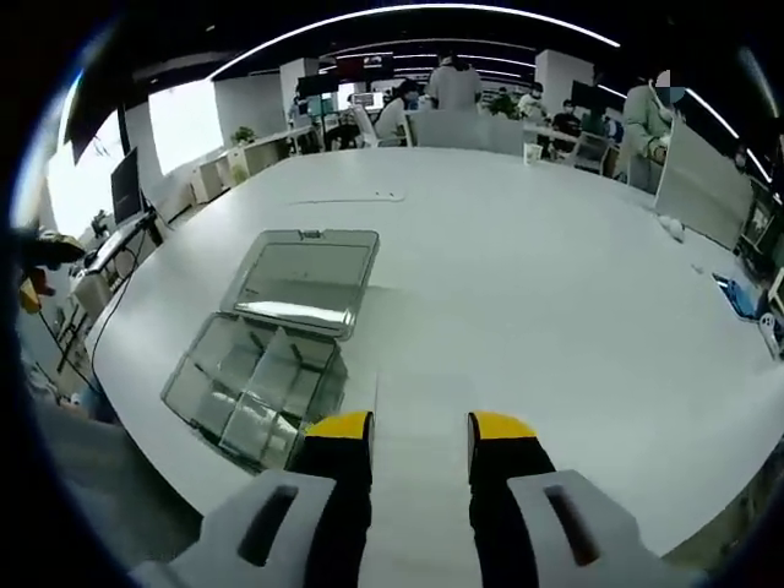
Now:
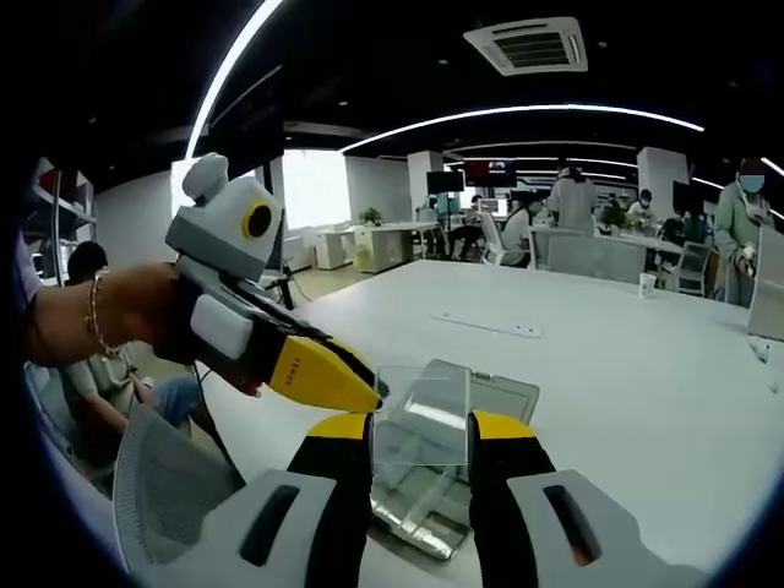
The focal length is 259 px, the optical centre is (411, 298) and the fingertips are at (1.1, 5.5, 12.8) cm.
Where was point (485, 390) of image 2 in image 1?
[316, 249]
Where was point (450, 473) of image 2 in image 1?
[296, 359]
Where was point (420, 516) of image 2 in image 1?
[268, 420]
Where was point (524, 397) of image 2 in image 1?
[363, 248]
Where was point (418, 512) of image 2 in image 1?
[263, 416]
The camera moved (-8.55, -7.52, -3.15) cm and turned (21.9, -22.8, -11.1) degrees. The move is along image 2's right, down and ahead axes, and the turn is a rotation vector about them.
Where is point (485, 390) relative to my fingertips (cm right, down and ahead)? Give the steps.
In image 1: (316, 249)
Lens distortion: too large to triangulate
Estimated depth ~ 31.2 cm
Right of the camera ~ 9.6 cm
Down from the camera ~ 11.9 cm
From the fingertips = (right, down, depth) - fingertips = (9.6, 11.9, 31.2) - (1.1, 5.5, 12.8) = (8.5, 6.4, 18.4) cm
Would the fingertips close on that exact spot? no
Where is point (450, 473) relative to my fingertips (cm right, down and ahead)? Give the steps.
In image 1: (296, 359)
Lens distortion: too large to triangulate
Estimated depth ~ 22.8 cm
Right of the camera ~ 4.1 cm
Down from the camera ~ 18.7 cm
From the fingertips = (right, down, depth) - fingertips = (4.1, 18.7, 22.8) - (1.1, 5.5, 12.8) = (3.0, 13.2, 10.0) cm
Would the fingertips close on that exact spot? no
